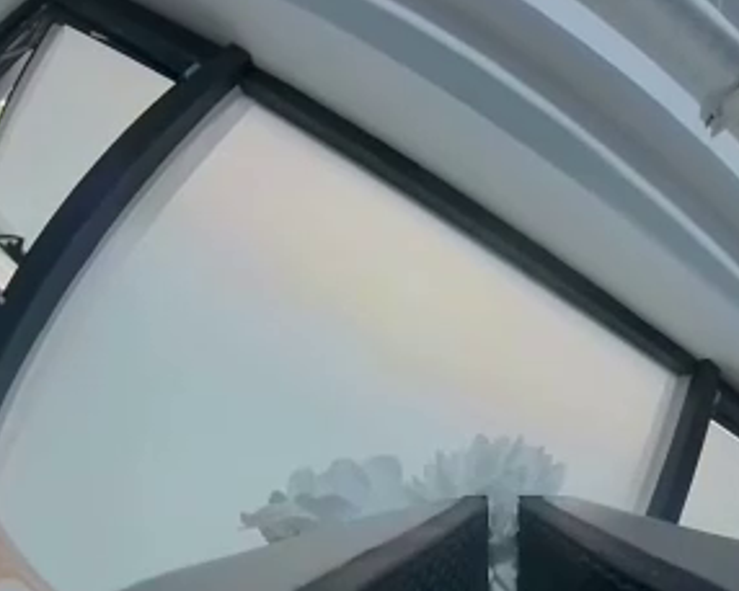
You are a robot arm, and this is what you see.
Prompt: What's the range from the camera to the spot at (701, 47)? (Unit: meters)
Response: 0.447 m from the camera.

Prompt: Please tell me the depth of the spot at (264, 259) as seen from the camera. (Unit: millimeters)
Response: The spot at (264, 259) sits about 930 mm away.

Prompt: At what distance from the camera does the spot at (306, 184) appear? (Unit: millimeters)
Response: About 981 mm from the camera.

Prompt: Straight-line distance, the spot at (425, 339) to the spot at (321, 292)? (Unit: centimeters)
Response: About 26.2 cm apart.

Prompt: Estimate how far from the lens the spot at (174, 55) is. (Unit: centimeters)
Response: 95.2 cm or so.

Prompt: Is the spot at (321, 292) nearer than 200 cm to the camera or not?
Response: Yes

